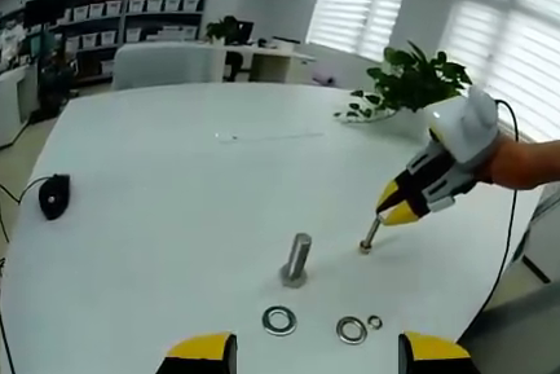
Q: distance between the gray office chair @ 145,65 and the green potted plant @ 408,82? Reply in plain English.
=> Estimated: 1.046 metres.
